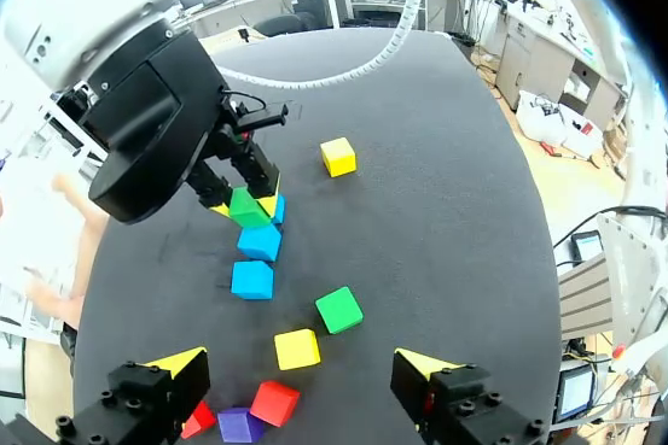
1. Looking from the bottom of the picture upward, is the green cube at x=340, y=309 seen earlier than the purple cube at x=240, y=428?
No.
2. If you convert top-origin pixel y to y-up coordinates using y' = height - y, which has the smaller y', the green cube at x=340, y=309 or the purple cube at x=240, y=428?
The purple cube.
